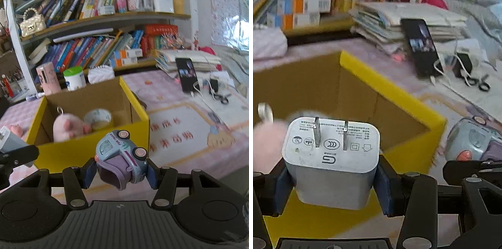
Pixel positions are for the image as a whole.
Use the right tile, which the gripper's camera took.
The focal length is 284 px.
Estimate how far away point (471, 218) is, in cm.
7.1
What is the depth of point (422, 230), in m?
0.066
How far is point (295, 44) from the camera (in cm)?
77.3
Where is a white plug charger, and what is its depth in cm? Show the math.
Location: (332, 162)
Opposite edges: (282, 157), (376, 168)
Span in the image = √((376 − 282)² + (168 − 157)²) = 95 px
True span ≈ 3.9 cm
Depth = focal length × true span ÷ span in the image = 284 × 3.9 ÷ 95 = 11.7 cm
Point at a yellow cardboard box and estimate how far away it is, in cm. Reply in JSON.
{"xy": [410, 99], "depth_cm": 34.4}
